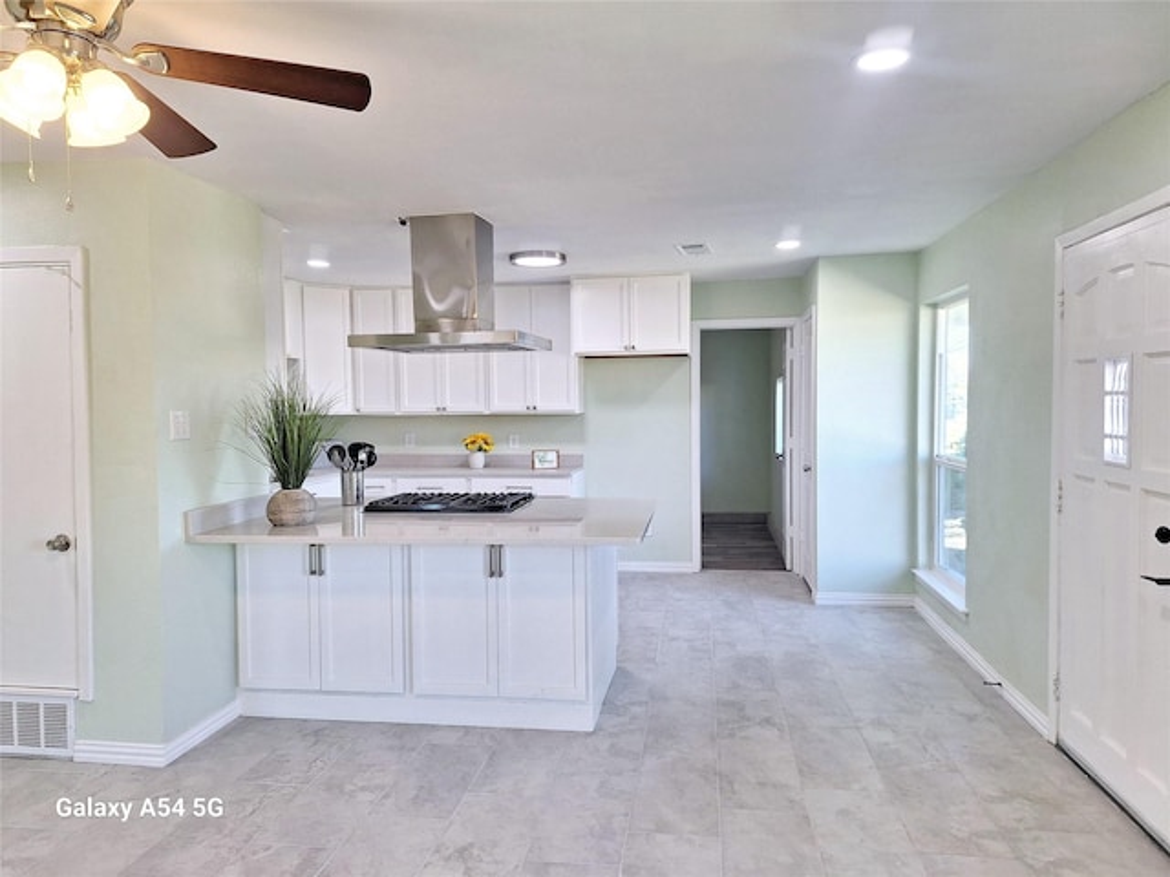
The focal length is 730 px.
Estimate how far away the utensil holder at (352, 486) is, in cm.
385.0
